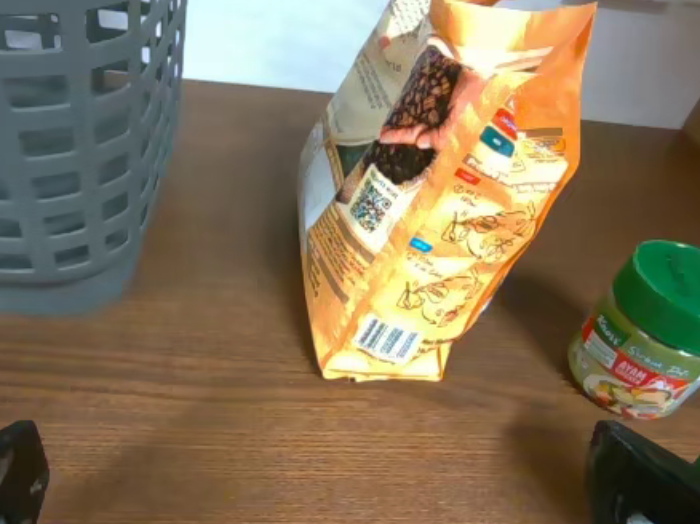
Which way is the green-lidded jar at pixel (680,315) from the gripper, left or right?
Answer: right
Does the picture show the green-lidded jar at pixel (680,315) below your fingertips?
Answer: no
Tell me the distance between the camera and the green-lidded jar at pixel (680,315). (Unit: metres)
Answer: 0.249 metres
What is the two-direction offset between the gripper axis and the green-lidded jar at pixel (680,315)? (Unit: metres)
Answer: right: 0.173 metres, down: 0.057 metres
